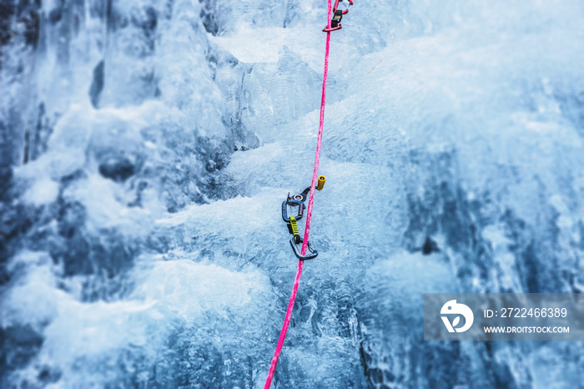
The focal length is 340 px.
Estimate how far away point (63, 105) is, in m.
0.867
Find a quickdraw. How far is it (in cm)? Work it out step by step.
Pixel: (295, 219)
Edges: (297, 257), (319, 176)
Size in the image = sqrt((319 - 297)^2 + (257 - 176)^2) = 84 px
Actual size: about 22.0 cm
Distance = focal length * actual size / size in the image = 340 * 22.0 / 84 = 89.0 cm
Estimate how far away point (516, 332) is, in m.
0.716
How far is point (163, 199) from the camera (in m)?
0.902
